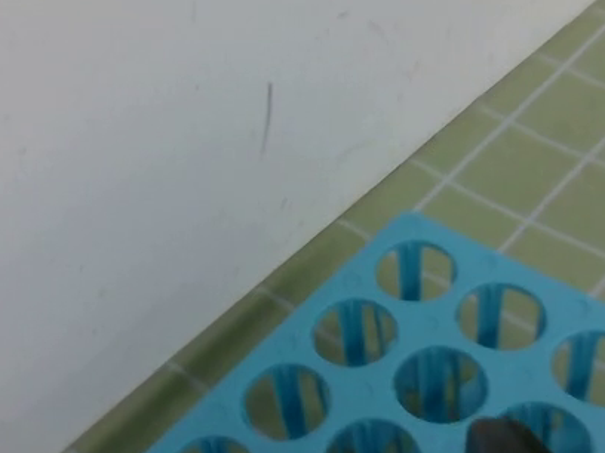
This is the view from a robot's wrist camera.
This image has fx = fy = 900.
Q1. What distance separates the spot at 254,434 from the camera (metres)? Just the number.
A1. 0.267

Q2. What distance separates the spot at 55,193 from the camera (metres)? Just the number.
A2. 0.290

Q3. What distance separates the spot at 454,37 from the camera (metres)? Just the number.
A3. 0.444

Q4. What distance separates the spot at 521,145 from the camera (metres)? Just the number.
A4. 0.462

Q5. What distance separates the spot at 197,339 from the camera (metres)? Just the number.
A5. 0.379

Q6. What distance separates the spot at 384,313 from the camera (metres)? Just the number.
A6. 0.307

